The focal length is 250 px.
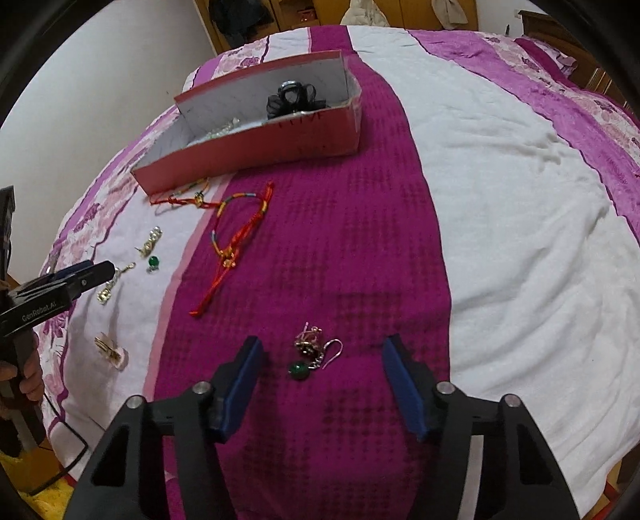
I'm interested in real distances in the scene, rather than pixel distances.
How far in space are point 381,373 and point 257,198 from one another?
0.16 m

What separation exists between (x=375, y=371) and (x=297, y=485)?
72 millimetres

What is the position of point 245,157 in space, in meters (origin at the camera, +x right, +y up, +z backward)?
(-0.073, 0.118, -0.212)

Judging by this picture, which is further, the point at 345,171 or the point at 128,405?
the point at 345,171

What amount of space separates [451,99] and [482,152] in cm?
15.9

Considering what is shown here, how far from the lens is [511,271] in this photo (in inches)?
4.47

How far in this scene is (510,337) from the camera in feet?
0.32

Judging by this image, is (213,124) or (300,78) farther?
(213,124)

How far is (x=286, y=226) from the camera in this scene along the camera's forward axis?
0.550 ft

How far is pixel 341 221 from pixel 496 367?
0.13 metres

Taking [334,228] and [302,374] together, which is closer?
[302,374]

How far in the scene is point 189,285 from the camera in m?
0.16

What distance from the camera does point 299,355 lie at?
4.77 inches

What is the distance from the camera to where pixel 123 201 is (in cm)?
28.4

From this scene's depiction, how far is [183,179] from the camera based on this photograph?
0.23 metres

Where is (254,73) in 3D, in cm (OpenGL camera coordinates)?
(-9.2, 28.7, -24.6)

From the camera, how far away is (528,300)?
0.10m

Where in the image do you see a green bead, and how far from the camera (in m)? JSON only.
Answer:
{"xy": [299, 370], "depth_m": 0.116}
